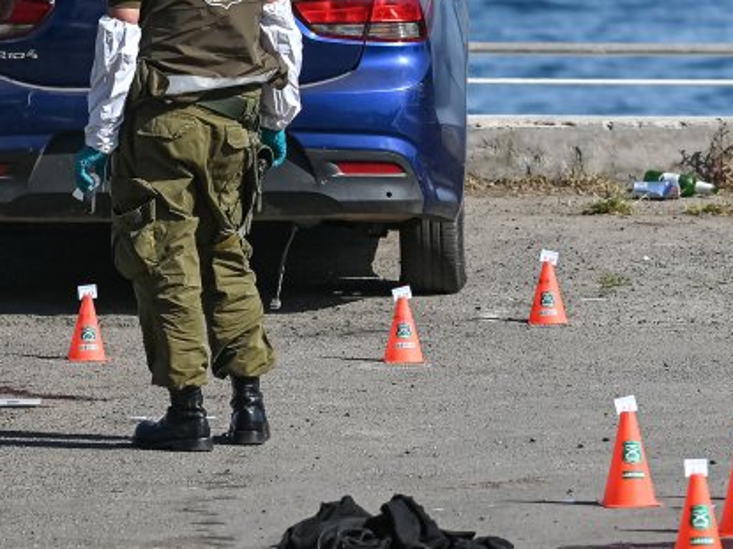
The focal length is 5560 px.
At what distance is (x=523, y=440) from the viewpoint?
17153 mm

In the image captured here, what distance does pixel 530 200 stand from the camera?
30.4 metres

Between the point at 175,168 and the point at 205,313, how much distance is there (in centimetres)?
82

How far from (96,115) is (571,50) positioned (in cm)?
1766

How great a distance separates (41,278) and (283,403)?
683 cm

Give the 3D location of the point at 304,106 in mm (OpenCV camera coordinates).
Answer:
(-238, -647, 21465)

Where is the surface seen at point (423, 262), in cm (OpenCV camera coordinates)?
(24, -5, 2371)

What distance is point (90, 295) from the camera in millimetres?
20554

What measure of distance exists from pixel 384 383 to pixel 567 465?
327 centimetres

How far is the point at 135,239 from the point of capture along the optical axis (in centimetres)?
1676

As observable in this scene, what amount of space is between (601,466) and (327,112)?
5465mm

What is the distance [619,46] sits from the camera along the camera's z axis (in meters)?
34.6

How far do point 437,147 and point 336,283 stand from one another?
2940 mm

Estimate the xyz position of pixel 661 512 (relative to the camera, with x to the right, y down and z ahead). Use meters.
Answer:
(0.78, 0.63, 14.78)

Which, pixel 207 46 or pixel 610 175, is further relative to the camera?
pixel 610 175

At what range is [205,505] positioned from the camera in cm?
1506

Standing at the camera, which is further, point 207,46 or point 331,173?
point 331,173

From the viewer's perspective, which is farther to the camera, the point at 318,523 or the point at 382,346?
the point at 382,346

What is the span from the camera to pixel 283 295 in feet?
79.2

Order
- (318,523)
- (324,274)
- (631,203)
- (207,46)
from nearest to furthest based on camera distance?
(318,523)
(207,46)
(324,274)
(631,203)

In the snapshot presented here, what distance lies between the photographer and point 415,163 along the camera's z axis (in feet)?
71.5

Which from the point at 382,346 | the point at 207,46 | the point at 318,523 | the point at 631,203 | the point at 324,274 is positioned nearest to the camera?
the point at 318,523

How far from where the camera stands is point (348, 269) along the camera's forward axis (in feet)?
84.5
